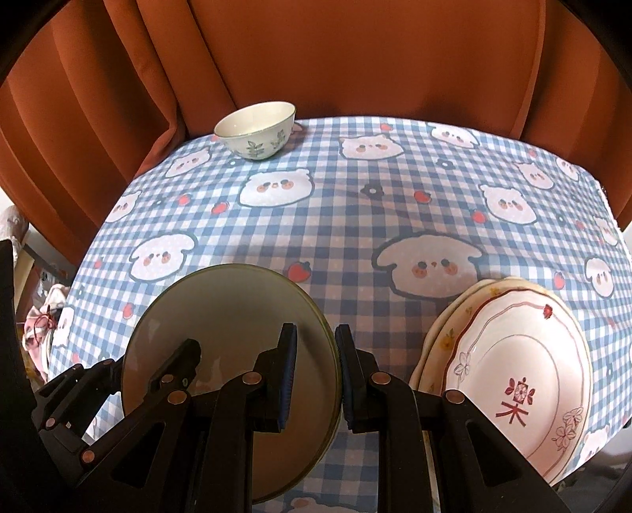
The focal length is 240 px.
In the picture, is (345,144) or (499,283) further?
(345,144)

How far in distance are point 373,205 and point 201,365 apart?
0.242 m

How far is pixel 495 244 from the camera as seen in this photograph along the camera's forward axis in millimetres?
228

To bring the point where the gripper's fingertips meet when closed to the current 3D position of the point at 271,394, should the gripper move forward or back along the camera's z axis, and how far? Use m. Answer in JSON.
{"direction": "back", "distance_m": 0.058}

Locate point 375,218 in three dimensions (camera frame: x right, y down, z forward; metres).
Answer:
(0.068, -0.059, 0.263)

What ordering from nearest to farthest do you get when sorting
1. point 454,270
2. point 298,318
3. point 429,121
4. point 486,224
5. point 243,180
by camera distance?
1. point 298,318
2. point 454,270
3. point 486,224
4. point 243,180
5. point 429,121

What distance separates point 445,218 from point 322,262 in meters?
0.159

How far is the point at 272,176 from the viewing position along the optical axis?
32.0 centimetres

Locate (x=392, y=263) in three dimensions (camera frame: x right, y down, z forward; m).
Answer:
(0.077, -0.008, 0.232)

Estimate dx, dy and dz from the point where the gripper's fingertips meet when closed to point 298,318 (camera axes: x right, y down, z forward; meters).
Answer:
(-0.009, -0.013, -0.014)

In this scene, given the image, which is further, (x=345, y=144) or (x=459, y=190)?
(x=345, y=144)

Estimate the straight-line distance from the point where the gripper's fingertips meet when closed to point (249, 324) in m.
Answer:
0.039

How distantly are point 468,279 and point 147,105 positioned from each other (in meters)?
0.720

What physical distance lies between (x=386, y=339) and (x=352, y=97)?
1.368 feet

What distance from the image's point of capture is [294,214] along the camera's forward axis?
0.917ft

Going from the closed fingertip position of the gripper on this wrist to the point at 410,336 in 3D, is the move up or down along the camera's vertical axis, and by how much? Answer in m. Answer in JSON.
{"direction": "down", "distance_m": 0.021}

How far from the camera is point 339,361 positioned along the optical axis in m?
0.093

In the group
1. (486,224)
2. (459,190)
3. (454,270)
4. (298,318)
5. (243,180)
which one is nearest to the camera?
(298,318)

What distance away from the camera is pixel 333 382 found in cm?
9.3

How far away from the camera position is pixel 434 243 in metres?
0.238

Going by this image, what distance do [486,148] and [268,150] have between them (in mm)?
398

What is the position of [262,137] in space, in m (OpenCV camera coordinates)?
(-0.068, -0.177, 0.283)

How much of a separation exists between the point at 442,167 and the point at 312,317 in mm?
328

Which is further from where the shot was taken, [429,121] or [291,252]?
[429,121]

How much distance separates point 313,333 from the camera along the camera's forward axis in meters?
0.108

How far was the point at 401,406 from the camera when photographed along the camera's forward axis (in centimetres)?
6.1

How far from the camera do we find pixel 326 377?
0.328 ft
